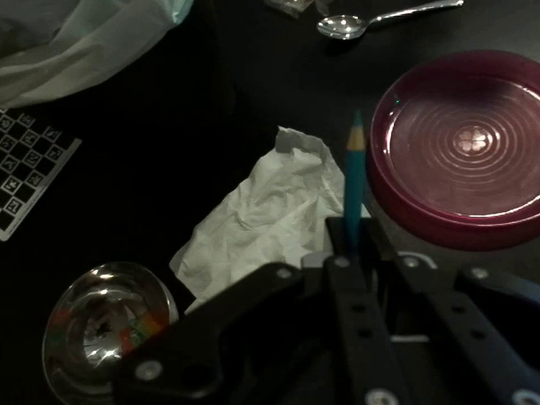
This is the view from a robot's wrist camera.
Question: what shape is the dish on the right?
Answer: round

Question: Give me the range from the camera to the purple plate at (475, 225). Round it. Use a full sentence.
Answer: The distance from the camera to the purple plate at (475, 225) is 34 cm.

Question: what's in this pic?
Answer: A gripper holds a blue pencil above a dark table with a crumpled napkin, a reddish-purple dish, a clear glass dish, a spoon and part of a keyboard.

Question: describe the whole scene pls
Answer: It's a dimly lit dark tabletop seen from above, with a black gripper at the bottom holding a blue pencil upright. A crumpled white napkin lies in the middle, with a reddish-purple dish to the right and a clear glass dish at lower left. A shiny spoon is near the top, and a plastic bag and part of a keyboard are on the left.

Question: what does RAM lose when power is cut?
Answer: its stored data

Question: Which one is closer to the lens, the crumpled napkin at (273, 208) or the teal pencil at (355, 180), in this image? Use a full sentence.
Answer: Looking at the crumpled napkin at (273, 208) and the teal pencil at (355, 180), what sits nearer the lens is the teal pencil.

